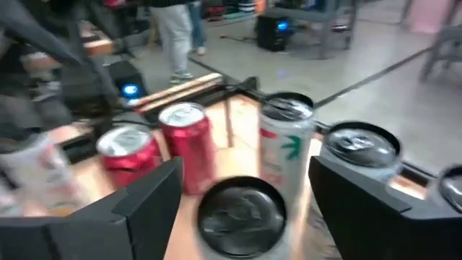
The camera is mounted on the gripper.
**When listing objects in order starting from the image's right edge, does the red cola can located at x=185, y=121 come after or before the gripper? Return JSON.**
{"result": "after"}

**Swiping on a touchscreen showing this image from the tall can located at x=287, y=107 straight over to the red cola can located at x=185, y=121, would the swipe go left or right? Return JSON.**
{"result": "left"}

